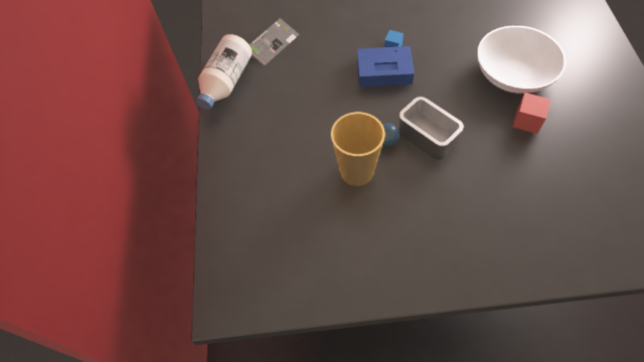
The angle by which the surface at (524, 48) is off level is 40 degrees.
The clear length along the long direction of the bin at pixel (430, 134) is 91 mm.
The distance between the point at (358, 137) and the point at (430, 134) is 146 mm.
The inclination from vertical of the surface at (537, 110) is 89 degrees.
